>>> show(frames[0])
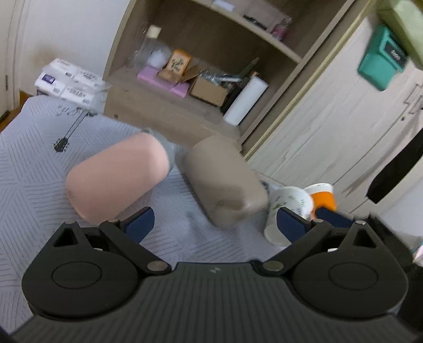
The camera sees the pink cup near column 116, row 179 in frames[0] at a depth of 0.153 m.
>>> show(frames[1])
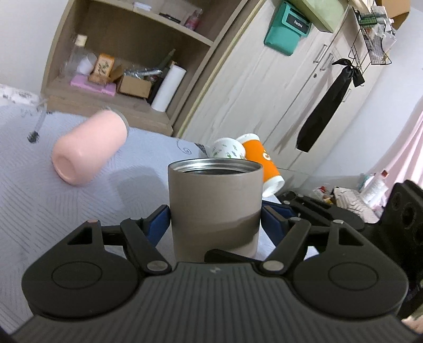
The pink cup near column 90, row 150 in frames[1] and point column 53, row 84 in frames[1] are 0.523 m apart.
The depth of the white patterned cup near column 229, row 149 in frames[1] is 0.367 m.
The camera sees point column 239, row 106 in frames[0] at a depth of 0.615 m.
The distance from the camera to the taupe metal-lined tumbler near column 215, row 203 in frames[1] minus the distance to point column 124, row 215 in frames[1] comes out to -0.086 m.
